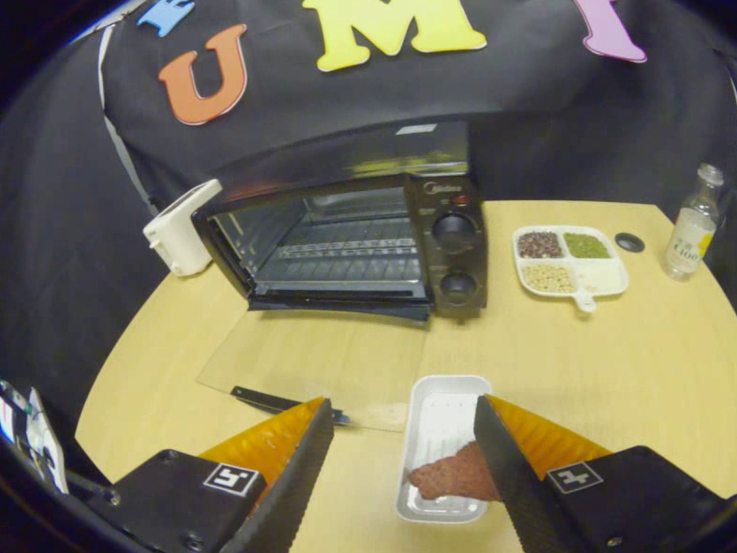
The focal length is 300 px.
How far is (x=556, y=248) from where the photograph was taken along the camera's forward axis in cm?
37.6

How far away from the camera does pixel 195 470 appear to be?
2.39 inches

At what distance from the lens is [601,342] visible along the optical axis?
0.847 feet

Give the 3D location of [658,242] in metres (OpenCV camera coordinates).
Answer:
(0.503, -0.076, 0.336)

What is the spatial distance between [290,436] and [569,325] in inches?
12.93

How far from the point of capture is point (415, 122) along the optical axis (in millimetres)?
543

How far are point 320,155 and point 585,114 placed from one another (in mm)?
548

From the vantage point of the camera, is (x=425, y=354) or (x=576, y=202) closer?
(x=425, y=354)

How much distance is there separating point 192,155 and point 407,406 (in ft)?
2.893

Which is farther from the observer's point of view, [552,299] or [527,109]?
[527,109]

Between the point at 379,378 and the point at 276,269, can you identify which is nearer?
the point at 379,378

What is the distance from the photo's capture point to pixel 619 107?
35.5cm

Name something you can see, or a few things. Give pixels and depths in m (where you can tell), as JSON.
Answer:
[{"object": "clear bottle", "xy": [692, 224]}, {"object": "shallow white tray", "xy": [440, 419], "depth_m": 0.239}, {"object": "small dark cap", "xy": [628, 242], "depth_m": 0.357}, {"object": "toaster oven", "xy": [351, 232], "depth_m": 0.487}, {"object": "black handle", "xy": [281, 403]}]

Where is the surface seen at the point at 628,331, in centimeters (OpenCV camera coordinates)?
(30.8, 7.5, 25.4)

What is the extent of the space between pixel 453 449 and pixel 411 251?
0.930 ft

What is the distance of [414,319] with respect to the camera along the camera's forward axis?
1.094 feet

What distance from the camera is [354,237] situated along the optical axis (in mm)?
476

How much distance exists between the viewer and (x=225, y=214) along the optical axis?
364mm
